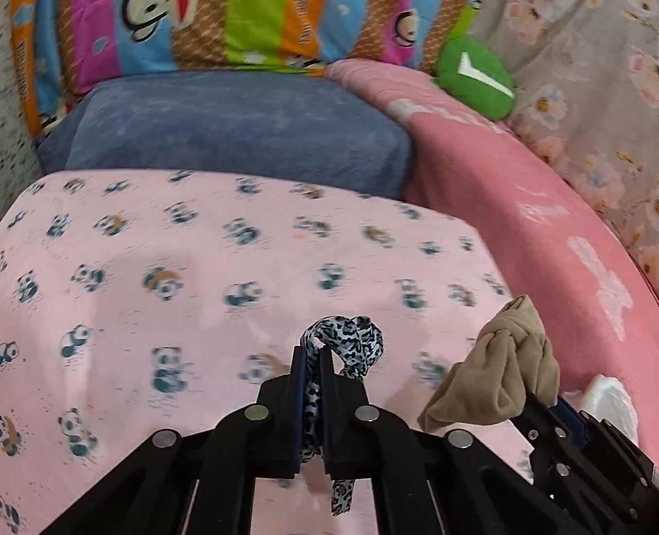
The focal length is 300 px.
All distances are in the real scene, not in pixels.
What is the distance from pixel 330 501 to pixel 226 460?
153 millimetres

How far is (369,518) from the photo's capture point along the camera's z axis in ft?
0.49

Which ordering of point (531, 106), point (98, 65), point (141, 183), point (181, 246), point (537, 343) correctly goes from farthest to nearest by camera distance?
1. point (531, 106)
2. point (98, 65)
3. point (141, 183)
4. point (181, 246)
5. point (537, 343)

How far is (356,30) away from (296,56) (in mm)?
202

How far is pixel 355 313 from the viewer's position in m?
0.26

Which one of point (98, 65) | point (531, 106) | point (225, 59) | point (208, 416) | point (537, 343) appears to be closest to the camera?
point (537, 343)

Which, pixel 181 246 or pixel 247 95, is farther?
pixel 247 95

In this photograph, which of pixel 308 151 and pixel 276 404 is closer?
pixel 276 404

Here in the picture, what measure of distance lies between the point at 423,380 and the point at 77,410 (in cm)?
27.2

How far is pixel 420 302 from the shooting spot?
0.950ft

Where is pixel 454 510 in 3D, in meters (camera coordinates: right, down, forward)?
(0.028, 0.053, 0.045)

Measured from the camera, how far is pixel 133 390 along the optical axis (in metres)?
0.16

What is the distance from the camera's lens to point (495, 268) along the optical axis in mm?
379

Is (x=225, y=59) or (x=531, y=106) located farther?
(x=531, y=106)

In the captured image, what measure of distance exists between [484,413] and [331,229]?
0.819 feet

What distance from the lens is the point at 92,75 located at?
433 millimetres

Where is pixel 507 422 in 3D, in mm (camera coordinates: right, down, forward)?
(175, 147, 224)

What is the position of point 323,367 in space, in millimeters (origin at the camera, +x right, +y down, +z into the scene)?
(-2, 33, 96)

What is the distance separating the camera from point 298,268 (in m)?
0.27

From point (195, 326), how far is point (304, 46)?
32.48 inches

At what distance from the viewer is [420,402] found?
220mm

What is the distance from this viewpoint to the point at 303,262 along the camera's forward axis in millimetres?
277

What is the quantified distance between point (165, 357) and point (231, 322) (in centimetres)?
5.9
